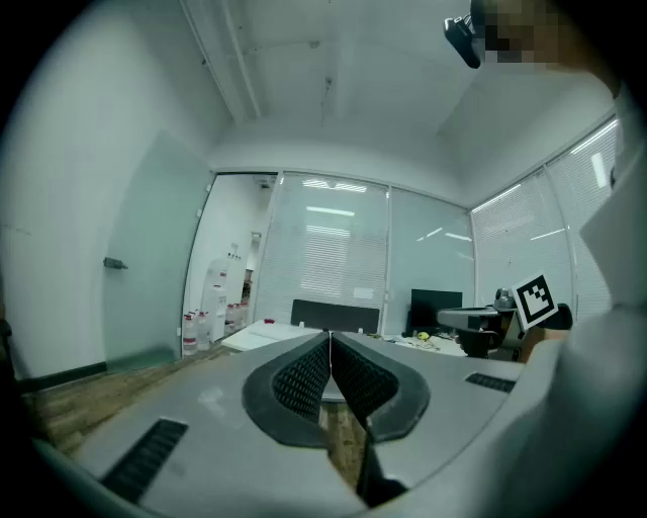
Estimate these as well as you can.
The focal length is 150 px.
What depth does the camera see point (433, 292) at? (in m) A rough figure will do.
1.3 m
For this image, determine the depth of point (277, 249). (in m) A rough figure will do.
1.4 m
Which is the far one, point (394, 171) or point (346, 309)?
point (394, 171)
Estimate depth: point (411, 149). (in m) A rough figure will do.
1.7 m
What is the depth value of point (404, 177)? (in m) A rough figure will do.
1.6 m
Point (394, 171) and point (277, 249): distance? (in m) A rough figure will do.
1.6 m
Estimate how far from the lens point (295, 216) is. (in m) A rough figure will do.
1.5 m
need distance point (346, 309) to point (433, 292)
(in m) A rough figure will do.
0.8 m
